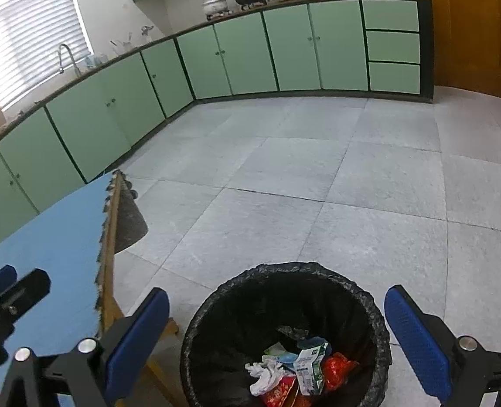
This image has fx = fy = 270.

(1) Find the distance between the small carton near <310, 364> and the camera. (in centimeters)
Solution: ~44.9 cm.
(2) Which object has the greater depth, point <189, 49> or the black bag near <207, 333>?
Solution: Point <189, 49>.
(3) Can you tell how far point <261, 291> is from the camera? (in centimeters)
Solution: ~49.4 cm.
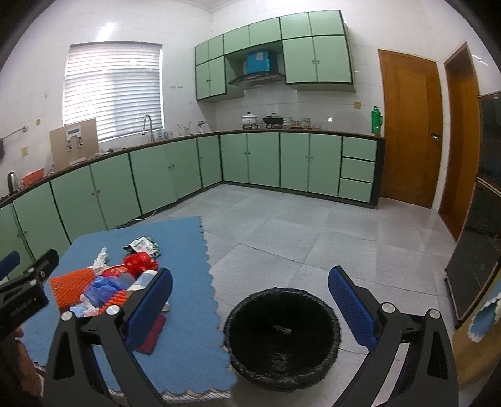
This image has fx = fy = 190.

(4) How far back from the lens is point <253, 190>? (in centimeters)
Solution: ~255.0 cm.
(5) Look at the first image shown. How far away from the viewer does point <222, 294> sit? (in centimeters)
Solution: ~47.5 cm.
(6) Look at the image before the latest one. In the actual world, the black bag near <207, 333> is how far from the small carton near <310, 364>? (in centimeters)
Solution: ~20.9 cm.
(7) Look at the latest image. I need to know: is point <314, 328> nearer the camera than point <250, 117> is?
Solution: Yes.
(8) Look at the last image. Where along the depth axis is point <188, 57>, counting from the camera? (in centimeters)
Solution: ~227.0 cm.
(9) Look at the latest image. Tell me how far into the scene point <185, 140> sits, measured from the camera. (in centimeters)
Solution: ~215.4 cm.
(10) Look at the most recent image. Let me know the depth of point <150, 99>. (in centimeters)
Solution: ~204.2 cm.
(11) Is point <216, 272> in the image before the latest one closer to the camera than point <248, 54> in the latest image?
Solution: Yes.
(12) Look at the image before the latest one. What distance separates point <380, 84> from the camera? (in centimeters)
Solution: ~161.4 cm.
